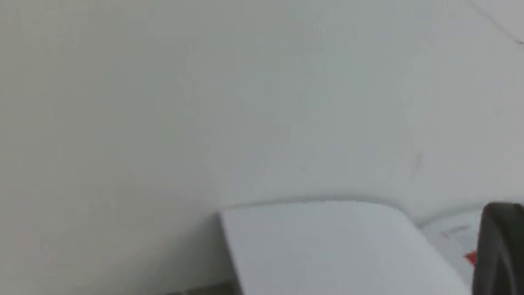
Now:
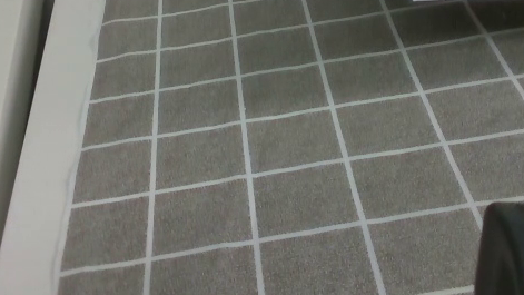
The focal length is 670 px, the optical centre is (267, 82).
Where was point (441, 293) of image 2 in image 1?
out of view
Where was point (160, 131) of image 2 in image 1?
out of view
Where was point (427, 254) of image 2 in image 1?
out of view
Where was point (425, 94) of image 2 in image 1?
out of view
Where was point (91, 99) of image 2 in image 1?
out of view
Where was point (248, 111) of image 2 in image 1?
out of view
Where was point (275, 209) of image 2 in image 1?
out of view
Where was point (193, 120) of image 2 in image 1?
out of view
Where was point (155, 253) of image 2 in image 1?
out of view
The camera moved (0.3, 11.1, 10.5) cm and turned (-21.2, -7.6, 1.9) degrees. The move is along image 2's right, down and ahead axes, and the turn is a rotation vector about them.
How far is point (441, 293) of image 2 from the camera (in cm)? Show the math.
Same point in image 1: out of view, so can't triangulate
Depth: about 28.1 cm
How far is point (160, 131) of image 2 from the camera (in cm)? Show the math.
Same point in image 1: out of view, so can't triangulate
Depth: about 38.7 cm
